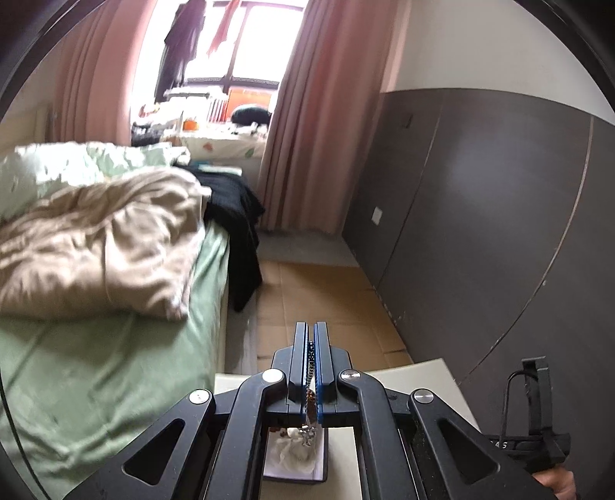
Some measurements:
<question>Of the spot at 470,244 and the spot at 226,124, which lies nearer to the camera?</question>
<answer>spot at 470,244</answer>
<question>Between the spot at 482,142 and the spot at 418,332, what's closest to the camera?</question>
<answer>spot at 482,142</answer>
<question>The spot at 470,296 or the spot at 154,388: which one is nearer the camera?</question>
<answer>spot at 154,388</answer>
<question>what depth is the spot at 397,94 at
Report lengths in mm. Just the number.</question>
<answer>1125</answer>
